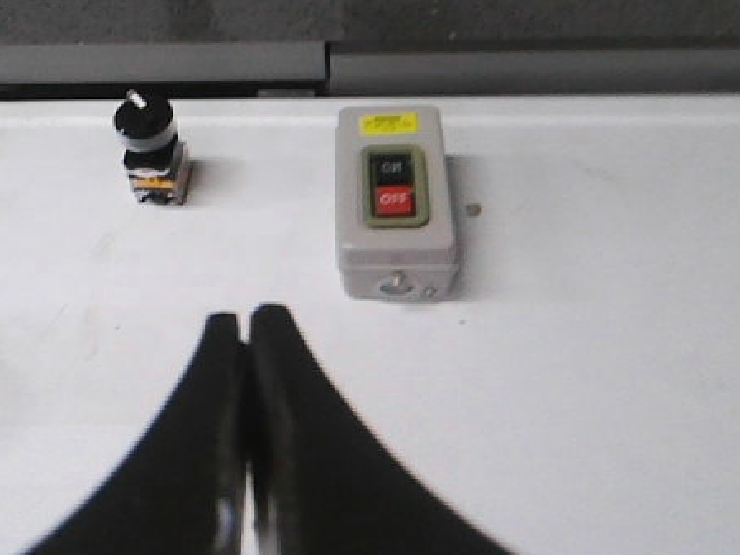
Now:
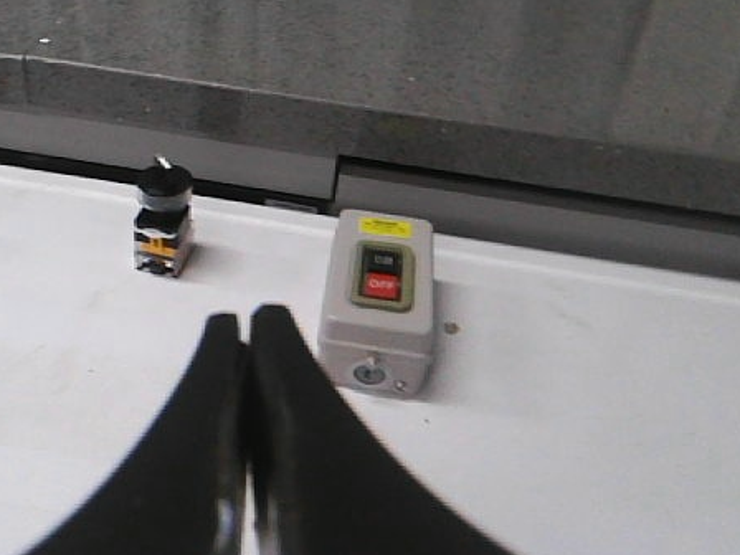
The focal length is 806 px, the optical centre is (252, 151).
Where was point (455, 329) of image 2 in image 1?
[477, 210]
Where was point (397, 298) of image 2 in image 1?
[412, 212]
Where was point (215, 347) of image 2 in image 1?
on the gripper
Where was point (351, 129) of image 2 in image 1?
[334, 15]
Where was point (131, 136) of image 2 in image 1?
[100, 55]
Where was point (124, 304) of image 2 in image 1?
[134, 248]
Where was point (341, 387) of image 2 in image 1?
[368, 299]
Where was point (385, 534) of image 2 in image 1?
on the gripper
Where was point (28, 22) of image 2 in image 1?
out of view
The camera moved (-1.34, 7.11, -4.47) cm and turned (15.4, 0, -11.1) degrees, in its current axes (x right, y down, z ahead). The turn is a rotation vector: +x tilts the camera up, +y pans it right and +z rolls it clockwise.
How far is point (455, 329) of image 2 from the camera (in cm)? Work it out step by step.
In image 1: (477, 210)
Lens distortion: small
With the camera's turn undone = (477, 210) rotated by (-15.4, 0, 11.1) degrees = (453, 483)
Disparity in y = 483 − 329 = 154 px
Pixels from centre = 483 − 151 = 332 px
Depth = (focal length × move down − pixels from centre × move ahead) ÷ disparity = (806 × 7.11 − 332 × (-4.47)) ÷ 154 = (5730.66 − (-1484.04)) ÷ 154 = 7214.7 ÷ 154 = 46.8 cm
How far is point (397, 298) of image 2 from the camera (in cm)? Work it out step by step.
In image 1: (412, 212)
Lens distortion: small
With the camera's turn undone = (412, 212) rotated by (-15.4, 0, 11.1) degrees = (385, 471)
Disparity in y = 471 − 298 = 173 px
Pixels from centre = 471 − 151 = 320 px
Depth = (focal length × move down − pixels from centre × move ahead) ÷ disparity = (806 × 7.11 − 320 × (-4.47)) ÷ 173 = (5730.66 − (-1430.4)) ÷ 173 = 7161.06 ÷ 173 = 41.4 cm
